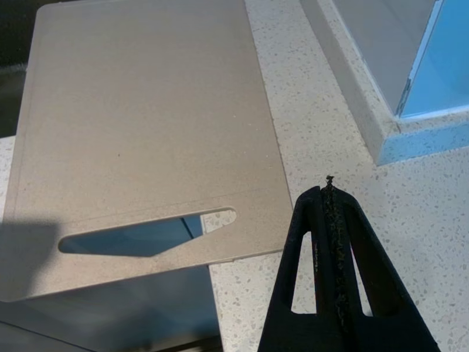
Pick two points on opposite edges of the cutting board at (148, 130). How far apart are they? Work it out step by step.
Actual span ≈ 25.2 cm
Endpoints: (13, 156), (269, 108)
Span in the image = sqrt((269 - 13)^2 + (156 - 108)^2) = 260 px
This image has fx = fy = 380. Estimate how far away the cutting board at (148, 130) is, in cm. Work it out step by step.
Distance from the camera = focal length * actual span / span in the image = 380 * 25.2 / 260 = 36.8 cm
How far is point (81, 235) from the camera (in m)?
0.324
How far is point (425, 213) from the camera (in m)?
0.337
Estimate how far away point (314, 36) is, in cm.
44.5
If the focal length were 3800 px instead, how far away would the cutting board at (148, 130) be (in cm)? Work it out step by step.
Distance from the camera = focal length * actual span / span in the image = 3800 * 25.2 / 260 = 368.3 cm
